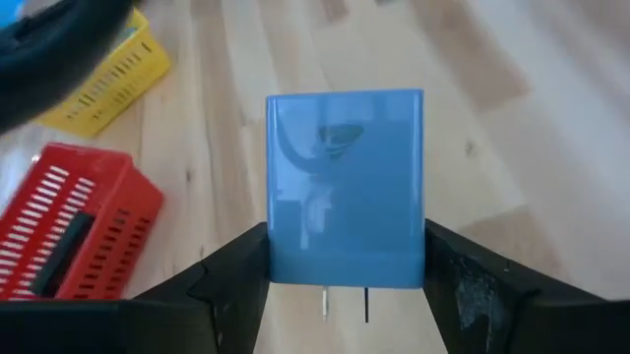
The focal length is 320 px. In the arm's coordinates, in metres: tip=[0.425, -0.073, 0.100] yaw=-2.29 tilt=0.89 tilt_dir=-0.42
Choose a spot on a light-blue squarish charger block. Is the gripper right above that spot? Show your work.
Light-blue squarish charger block: pixel (344, 177)
Spot straight below the gripper: (346, 235)
Gap right in the picture ≈ 0.008 m
Gap up in the picture ≈ 0.007 m
Picture right, in the arm's axes = (cos(yaw), sin(yaw)) = (cos(-2.29), sin(-2.29)) = (-0.659, -0.752)
Picture up, in the arm's axes = (-sin(yaw), cos(yaw)) = (0.752, -0.659)
Move = gap right × picture right + gap up × picture up = 0.008 × (-0.659, -0.752) + 0.007 × (0.752, -0.659) = (0.000, -0.011) m
New position = tip + move = (0.425, -0.073) + (0.000, -0.011) = (0.425, -0.084) m
Distance to move = √(0.000² + (-0.011)²) = 0.011 m
Lined up (within 0.02 m)? 0.011 < 0.02, so yes
